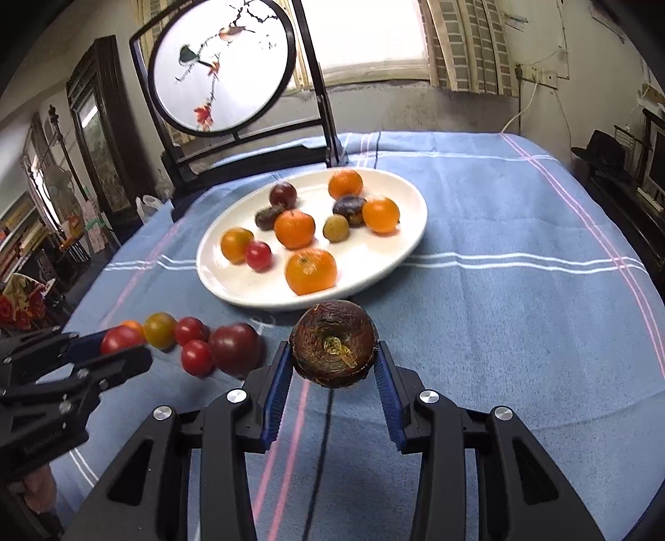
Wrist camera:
How much distance separates the camera from the white plate?
24.3 cm

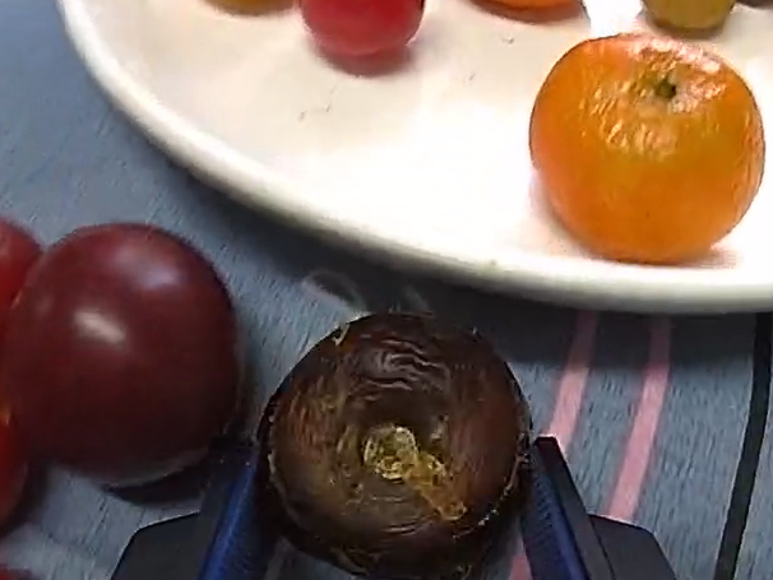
How much distance separates the camera from the dark wrinkled fruit seen at (394, 437)?
11.1 cm

